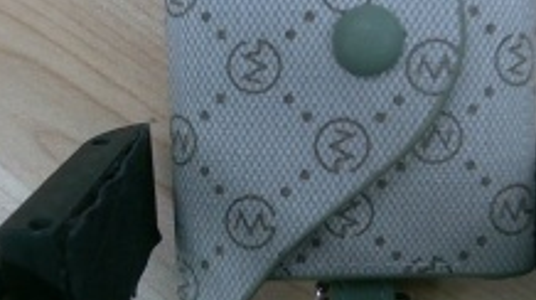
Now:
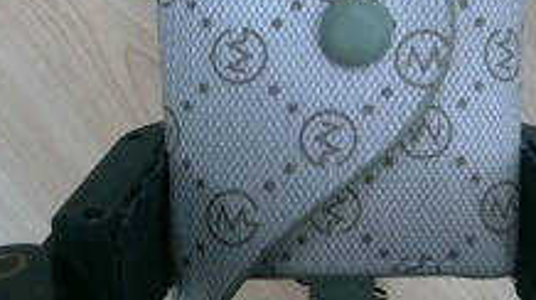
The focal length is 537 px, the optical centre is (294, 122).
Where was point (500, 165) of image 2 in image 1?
moved
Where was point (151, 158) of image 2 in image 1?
on the gripper
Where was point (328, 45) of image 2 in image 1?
moved
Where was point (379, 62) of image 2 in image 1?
moved
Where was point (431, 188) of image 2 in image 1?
moved
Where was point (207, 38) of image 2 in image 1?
moved
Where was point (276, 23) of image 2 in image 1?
moved
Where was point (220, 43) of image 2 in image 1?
moved
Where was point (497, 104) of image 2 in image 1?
moved
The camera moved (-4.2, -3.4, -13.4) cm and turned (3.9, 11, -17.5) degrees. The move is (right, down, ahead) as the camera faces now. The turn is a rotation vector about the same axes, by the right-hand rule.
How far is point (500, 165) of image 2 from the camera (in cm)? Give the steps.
Same point in image 1: it moved, so can't triangulate
Depth by eye ≈ 8.2 cm
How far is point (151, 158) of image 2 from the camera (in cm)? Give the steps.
Same point in image 1: it moves with the camera, so can't triangulate
Depth by eye ≈ 8.4 cm
